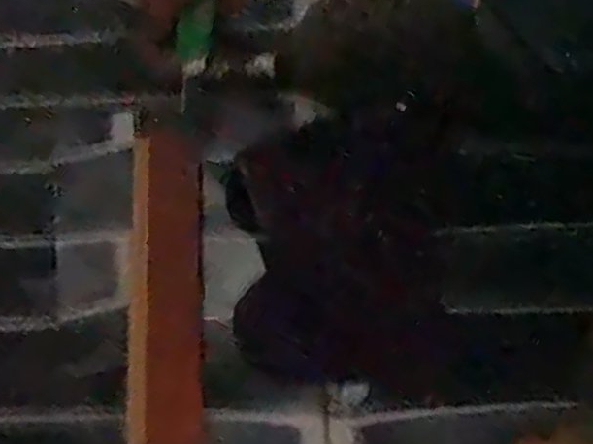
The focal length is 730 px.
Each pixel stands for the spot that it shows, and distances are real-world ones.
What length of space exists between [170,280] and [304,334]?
106 mm

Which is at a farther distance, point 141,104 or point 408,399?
point 141,104

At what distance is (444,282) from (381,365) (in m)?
0.076

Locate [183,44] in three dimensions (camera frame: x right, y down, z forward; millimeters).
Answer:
(-90, -142, 580)

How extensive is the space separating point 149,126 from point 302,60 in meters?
0.135

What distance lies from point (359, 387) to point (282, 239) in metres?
0.125

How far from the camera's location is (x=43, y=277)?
1.802ft

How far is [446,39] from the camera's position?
0.571 meters

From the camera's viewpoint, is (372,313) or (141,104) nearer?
(372,313)

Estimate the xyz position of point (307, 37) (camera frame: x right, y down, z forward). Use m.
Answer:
(0.009, -0.151, 0.596)

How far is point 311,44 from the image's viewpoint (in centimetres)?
59.8

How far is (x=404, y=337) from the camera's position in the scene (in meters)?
0.526

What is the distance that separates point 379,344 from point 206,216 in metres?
0.162

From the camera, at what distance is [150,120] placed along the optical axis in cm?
58.1

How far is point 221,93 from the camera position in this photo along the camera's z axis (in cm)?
59.8

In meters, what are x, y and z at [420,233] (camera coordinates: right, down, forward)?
(0.092, 0.008, 0.545)

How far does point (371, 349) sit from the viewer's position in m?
0.523

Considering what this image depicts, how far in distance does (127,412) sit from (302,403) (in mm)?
119

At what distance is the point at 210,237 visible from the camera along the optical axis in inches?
21.82

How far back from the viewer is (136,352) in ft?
1.692
